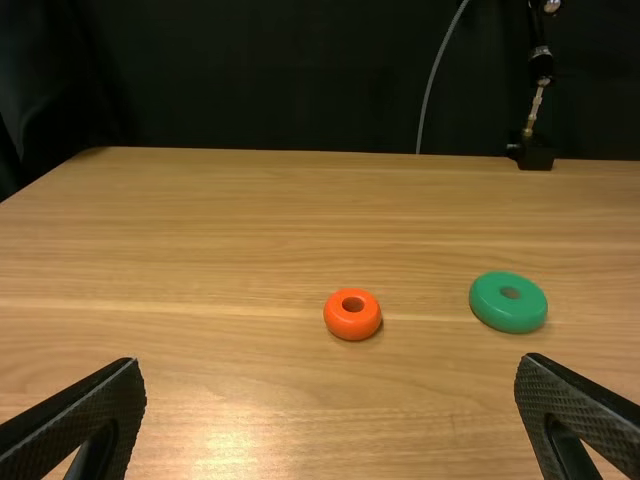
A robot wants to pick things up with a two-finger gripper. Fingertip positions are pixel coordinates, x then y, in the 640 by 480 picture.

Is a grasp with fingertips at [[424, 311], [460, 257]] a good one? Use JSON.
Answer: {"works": false, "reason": "misses"}

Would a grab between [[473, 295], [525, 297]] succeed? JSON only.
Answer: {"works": false, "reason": "too_narrow"}

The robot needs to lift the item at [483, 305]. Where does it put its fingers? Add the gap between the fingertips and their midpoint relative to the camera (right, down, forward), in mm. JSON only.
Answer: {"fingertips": [[456, 289], [558, 326]], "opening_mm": 79, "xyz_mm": [146, 56, 314]}

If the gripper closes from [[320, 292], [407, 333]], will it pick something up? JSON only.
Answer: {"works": true}

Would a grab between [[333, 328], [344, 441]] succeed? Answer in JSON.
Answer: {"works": false, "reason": "finger_hits_object"}

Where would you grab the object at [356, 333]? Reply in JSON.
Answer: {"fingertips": [[310, 317], [393, 324]]}

